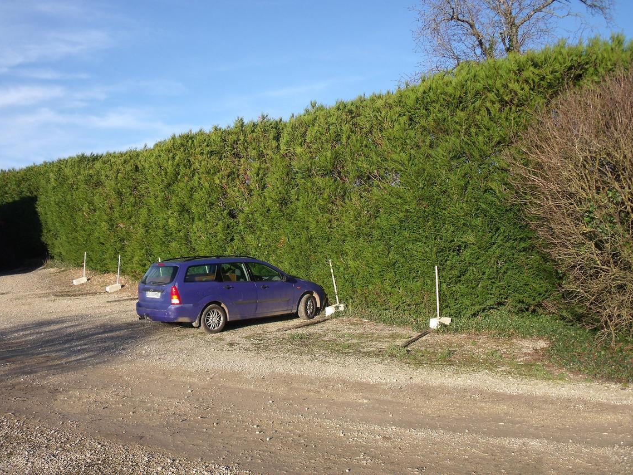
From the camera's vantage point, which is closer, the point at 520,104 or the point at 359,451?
the point at 359,451

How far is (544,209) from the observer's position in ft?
27.7

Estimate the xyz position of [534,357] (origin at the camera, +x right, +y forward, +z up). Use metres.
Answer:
(3.35, 8.67, -1.84)

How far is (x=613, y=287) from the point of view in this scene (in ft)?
25.2

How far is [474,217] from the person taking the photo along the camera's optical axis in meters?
10.5

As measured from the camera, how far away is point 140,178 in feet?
64.0

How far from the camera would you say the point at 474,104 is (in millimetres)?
10569

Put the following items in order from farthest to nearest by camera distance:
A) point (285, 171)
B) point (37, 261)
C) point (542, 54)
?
point (37, 261) > point (285, 171) > point (542, 54)

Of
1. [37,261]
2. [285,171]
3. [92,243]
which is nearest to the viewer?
[285,171]

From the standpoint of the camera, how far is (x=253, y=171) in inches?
589

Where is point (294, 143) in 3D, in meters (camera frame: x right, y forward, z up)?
(-0.54, 13.84, 2.32)

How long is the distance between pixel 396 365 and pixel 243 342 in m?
3.44

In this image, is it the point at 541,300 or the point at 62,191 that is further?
the point at 62,191

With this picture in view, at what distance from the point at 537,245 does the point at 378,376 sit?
3583mm

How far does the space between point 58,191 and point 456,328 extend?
66.1 feet

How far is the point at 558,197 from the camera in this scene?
815cm

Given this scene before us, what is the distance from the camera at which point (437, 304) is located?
11187 millimetres

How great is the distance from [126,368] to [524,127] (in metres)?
7.85

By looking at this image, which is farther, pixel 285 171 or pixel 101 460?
pixel 285 171

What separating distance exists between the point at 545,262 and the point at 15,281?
21.1m

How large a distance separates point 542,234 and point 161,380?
618 centimetres

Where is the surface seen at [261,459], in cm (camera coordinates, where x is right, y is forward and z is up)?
(-50, 518, -205)

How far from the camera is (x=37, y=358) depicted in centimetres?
962
